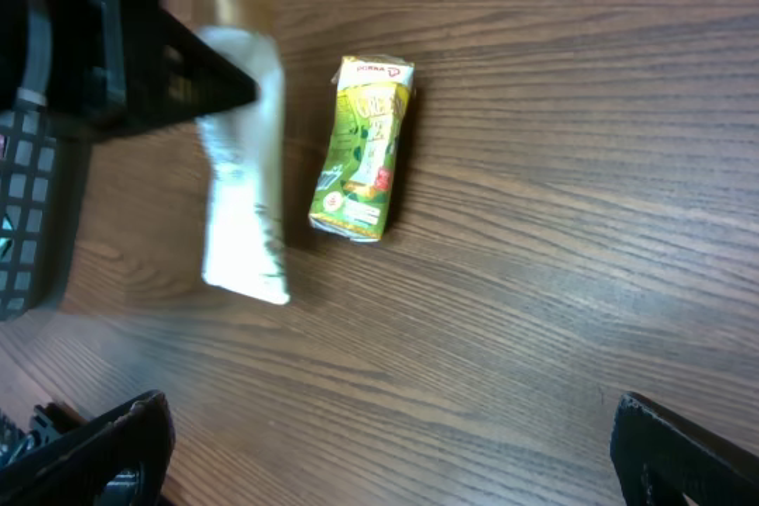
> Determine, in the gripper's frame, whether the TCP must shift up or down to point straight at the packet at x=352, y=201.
The gripper should go down.
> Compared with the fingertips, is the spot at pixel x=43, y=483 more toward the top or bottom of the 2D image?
The spot at pixel x=43, y=483 is nearer the bottom of the 2D image than the fingertips.
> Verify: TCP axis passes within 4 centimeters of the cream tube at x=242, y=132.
No.
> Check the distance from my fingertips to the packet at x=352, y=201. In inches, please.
I'd put it at 9.5 inches.
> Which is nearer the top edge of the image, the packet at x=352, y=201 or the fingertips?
The packet at x=352, y=201 is nearer the top of the image than the fingertips.
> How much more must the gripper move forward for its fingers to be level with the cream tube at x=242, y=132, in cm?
Approx. 24.4 centimeters.
